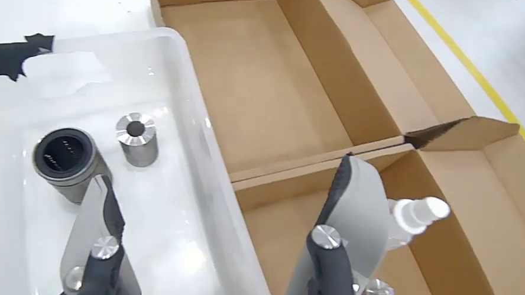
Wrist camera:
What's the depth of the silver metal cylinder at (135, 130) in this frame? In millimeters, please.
284 millimeters

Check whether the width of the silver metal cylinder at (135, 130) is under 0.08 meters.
yes

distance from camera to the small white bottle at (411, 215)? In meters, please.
0.19 meters

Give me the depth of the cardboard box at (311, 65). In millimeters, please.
405 millimeters

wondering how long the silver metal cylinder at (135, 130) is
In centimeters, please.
6 centimeters

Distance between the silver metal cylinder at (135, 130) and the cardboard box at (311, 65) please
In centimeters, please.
27 centimeters

